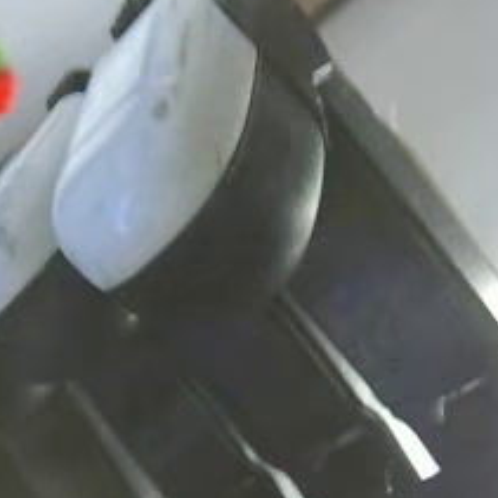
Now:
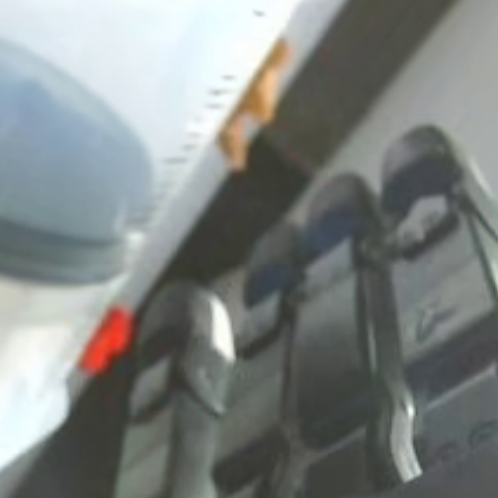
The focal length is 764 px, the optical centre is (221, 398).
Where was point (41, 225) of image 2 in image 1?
out of view
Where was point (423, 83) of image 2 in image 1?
[404, 65]
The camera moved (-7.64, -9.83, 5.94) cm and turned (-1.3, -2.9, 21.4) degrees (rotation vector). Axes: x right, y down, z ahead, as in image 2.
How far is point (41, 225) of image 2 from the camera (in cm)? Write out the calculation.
Match in image 1: out of view, so can't triangulate
Depth ≈ 14.0 cm
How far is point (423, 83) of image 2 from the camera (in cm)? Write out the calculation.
Match in image 1: (404, 65)
Lens distortion: small
Without the rotation = (404, 65) rotated by (1.3, 2.9, -21.4) degrees = (306, -11)
Parallax in x = 306 - 423 = -117 px
Pixels from centre = 306 - 221 = 85 px
Depth = (focal length · move right - pixels from centre · move ahead) / parallax = (764 · (-7.64) - 85 · 5.94) / (-117) = (-5836.96 - 504.9) / (-117) = -6341.86 / (-117) = 54.2 cm
